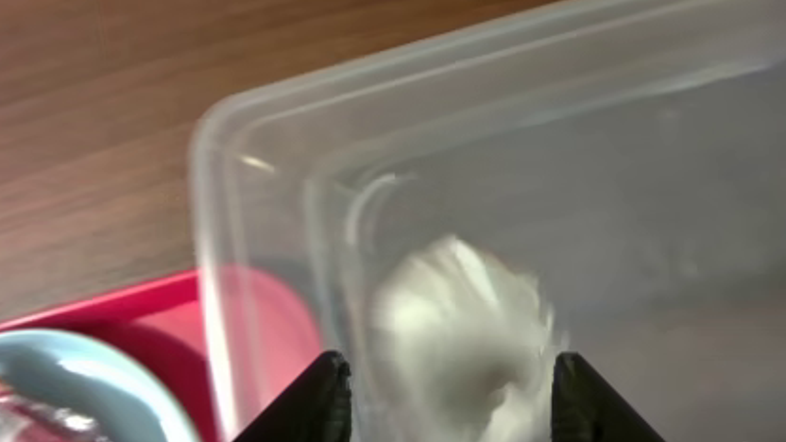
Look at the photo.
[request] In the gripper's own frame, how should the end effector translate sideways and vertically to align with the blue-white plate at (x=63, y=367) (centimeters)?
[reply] Left by 17.8 cm; down by 13.3 cm.
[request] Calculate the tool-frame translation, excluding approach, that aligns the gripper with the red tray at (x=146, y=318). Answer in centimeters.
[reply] Left by 14.7 cm; down by 12.1 cm.
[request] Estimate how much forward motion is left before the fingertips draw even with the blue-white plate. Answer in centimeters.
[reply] 14.0 cm.
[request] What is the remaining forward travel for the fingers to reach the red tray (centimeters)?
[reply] 16.1 cm.
